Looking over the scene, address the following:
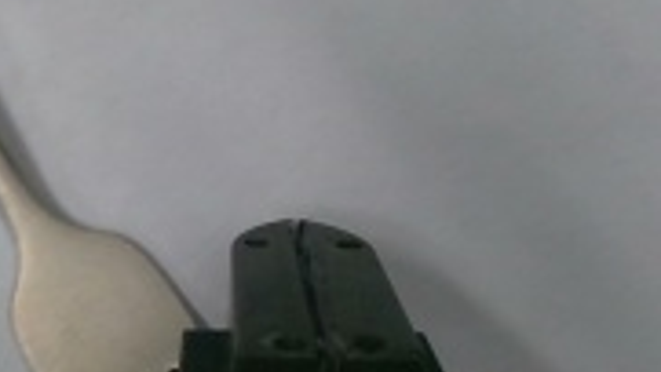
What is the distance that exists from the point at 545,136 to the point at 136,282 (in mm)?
61

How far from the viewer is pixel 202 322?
91mm

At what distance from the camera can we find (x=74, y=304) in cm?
10.7

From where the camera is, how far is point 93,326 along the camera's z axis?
0.349ft

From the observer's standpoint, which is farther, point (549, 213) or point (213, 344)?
point (549, 213)

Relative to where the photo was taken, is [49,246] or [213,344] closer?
[213,344]

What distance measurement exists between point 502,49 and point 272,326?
0.059 meters

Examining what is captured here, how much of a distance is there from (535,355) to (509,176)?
0.025m

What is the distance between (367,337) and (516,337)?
0.135ft

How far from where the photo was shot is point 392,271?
0.368 feet

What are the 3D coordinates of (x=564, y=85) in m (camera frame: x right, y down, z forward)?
(0.032, -0.014, 0.118)

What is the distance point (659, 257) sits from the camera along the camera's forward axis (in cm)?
11.6

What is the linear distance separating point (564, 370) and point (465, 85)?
4.2 centimetres

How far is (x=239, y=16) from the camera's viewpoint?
4.49 inches

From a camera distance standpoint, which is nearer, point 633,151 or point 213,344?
point 213,344

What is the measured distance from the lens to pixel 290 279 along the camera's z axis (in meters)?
0.086

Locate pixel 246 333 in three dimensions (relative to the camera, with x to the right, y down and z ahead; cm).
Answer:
(-0.8, 1.5, 7.7)

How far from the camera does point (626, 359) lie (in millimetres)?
114

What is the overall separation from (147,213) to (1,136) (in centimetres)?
2.4

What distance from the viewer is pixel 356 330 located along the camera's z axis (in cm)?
7.9

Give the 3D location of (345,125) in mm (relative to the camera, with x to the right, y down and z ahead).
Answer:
(2, -8, 114)
